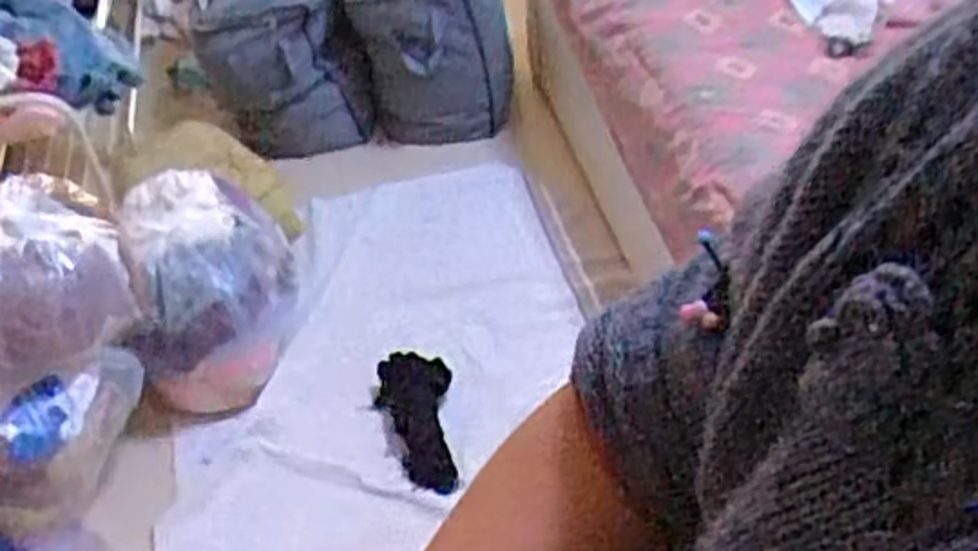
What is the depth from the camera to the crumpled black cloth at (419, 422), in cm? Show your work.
Edges: (410, 351), (420, 487)
Physical span across the view ≈ 23.1 cm
Span in the image = √((420 − 410)² + (487 − 351)²) = 136 px
Focal length ≈ 1020 px
Depth = focal length × physical span / span in the image = 1020 × 23.1 / 136 = 173.2 cm
